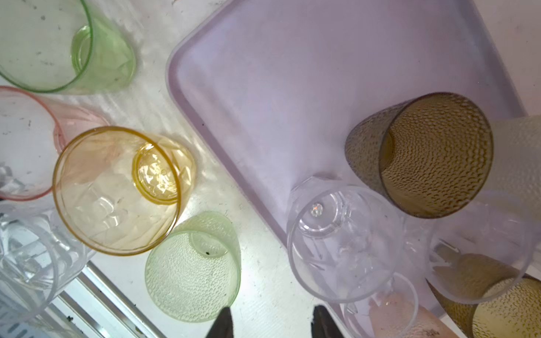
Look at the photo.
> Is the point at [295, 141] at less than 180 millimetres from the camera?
no
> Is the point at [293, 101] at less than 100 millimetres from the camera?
no
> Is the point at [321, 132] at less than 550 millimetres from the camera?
yes
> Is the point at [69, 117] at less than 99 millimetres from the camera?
no
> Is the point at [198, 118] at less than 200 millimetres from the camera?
no
